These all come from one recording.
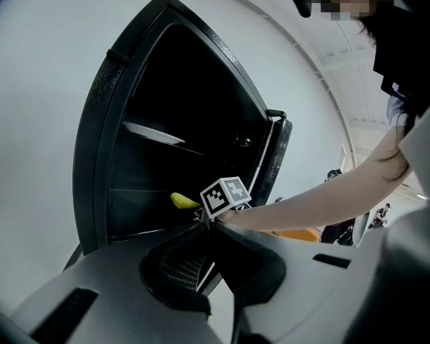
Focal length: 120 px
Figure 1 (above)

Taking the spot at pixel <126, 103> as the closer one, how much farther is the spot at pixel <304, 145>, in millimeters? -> 1301 mm
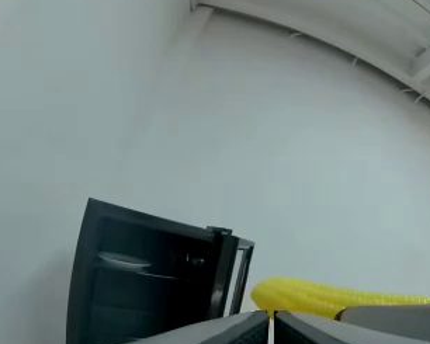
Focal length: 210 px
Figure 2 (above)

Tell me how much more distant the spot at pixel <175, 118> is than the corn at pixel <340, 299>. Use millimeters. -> 1294 mm
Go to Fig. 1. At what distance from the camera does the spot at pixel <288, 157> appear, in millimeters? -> 1282 mm
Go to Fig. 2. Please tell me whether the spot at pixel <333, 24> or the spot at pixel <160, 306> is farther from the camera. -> The spot at pixel <333, 24>
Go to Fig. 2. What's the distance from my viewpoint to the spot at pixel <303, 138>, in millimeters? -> 1357 mm
